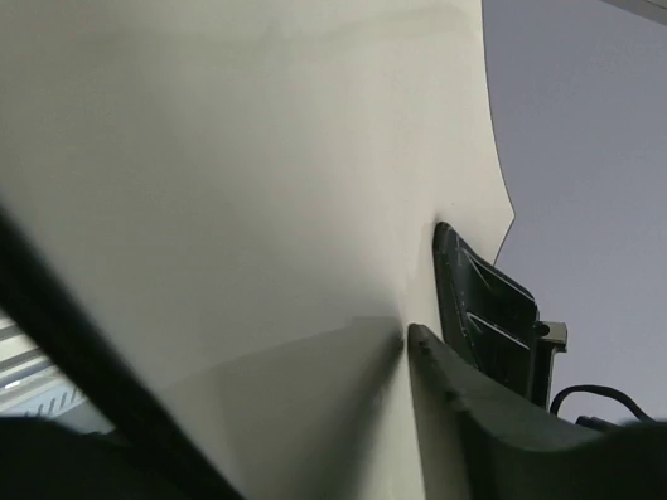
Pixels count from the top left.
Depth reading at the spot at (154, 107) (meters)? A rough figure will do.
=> about 0.07 metres
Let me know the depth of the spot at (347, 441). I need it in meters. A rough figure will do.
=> about 0.11 metres
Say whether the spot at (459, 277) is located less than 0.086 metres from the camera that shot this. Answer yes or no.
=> no
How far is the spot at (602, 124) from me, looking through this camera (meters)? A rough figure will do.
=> about 0.60 metres
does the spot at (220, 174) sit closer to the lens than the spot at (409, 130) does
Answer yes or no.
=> yes
